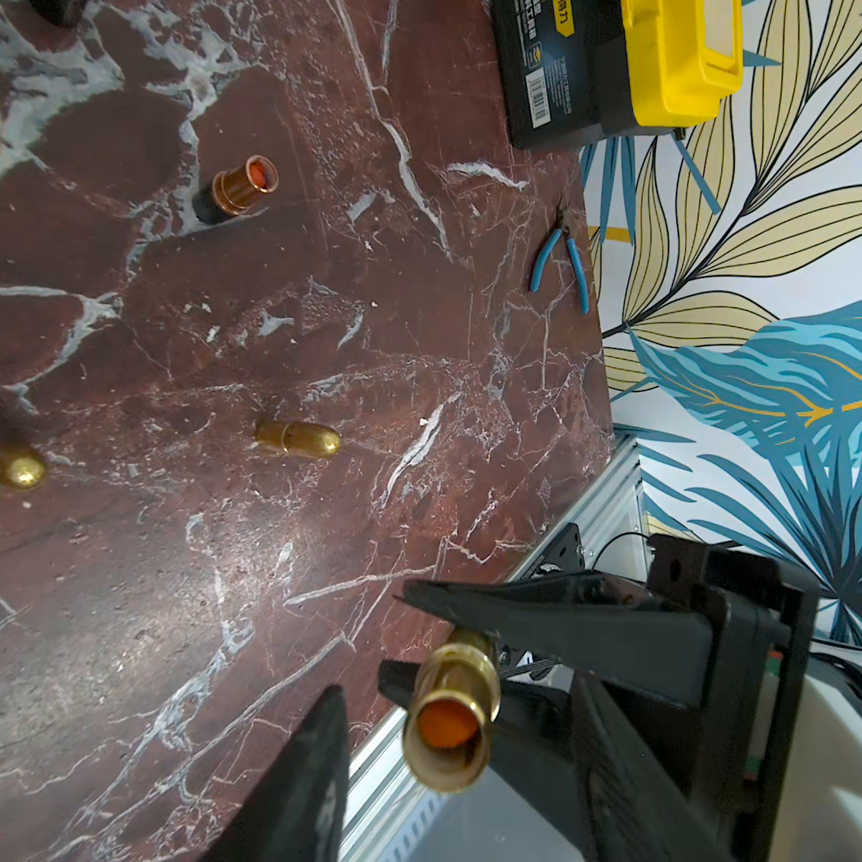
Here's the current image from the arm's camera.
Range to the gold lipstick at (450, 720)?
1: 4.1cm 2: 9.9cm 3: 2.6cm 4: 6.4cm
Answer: 2
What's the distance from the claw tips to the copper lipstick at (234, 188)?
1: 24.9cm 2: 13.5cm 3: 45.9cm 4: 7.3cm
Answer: 1
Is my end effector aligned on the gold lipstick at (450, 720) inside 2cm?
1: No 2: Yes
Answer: 2
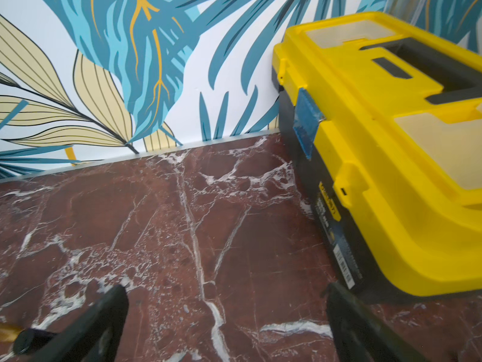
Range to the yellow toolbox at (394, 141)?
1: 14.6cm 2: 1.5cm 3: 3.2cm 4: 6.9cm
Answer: 1
